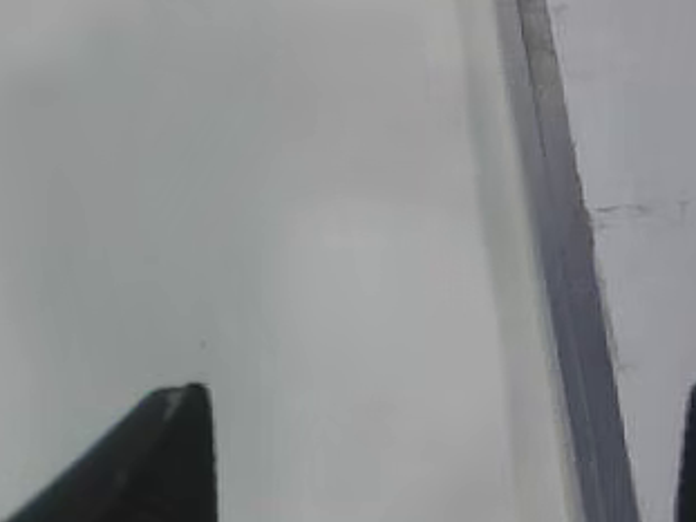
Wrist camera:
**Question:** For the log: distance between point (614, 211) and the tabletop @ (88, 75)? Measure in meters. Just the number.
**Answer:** 0.195

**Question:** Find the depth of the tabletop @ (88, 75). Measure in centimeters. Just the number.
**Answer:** 40.4

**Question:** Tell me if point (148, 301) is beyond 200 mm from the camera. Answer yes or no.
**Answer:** Yes.

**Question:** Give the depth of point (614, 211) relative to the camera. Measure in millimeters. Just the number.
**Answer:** 360

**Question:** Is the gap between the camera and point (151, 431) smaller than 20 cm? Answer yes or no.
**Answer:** Yes.

